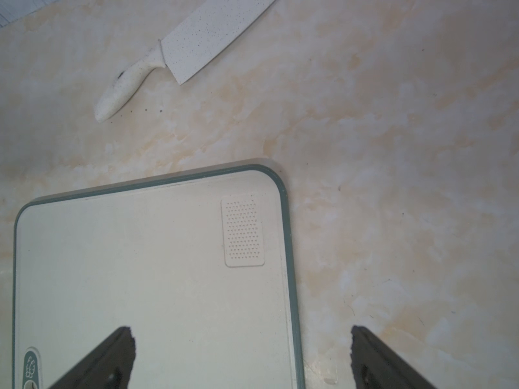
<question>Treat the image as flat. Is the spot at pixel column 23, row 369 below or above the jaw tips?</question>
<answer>Below</answer>
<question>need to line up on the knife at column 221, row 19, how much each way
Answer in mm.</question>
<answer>32 mm left, 154 mm up</answer>
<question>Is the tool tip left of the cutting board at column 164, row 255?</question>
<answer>No</answer>
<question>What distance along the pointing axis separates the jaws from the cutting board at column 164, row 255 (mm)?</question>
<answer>Approx. 141 mm</answer>
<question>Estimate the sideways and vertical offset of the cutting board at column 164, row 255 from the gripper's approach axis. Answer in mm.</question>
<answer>97 mm left, 82 mm down</answer>
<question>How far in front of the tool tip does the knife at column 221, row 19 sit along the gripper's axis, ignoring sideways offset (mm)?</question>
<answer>Approx. 267 mm</answer>
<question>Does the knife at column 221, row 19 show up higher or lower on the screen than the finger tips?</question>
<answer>Higher</answer>
